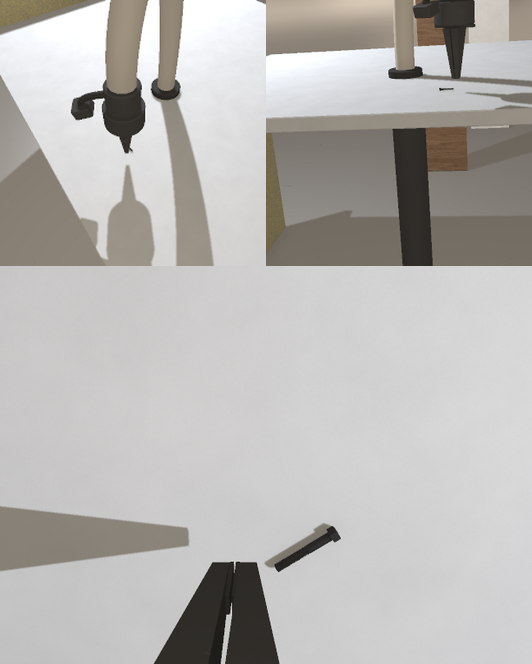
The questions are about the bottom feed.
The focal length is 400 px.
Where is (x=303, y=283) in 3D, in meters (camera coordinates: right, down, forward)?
(0.014, -0.067, 0.148)

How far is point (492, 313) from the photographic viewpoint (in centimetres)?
15.1

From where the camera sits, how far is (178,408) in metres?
0.159

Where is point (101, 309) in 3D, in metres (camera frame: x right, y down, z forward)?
(-0.061, -0.058, 0.150)

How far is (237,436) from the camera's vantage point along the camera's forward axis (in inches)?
6.40

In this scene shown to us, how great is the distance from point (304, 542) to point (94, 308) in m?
0.125

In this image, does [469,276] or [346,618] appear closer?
[469,276]

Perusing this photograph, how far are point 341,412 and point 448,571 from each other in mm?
87

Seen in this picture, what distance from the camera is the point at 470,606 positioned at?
0.183 m

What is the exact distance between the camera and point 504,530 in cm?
17.4

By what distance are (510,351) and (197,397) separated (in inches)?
4.81

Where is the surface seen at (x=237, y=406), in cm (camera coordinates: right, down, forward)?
(-1.2, -2.3, 15.9)

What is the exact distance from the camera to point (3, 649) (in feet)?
0.615

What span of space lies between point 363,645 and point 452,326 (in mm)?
143

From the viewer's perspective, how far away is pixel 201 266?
146mm

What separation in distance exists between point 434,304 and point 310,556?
112 millimetres

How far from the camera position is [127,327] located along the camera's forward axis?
0.498ft

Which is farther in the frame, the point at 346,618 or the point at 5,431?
the point at 346,618

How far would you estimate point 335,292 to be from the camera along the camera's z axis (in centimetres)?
14.9

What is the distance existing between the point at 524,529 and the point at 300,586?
99 millimetres
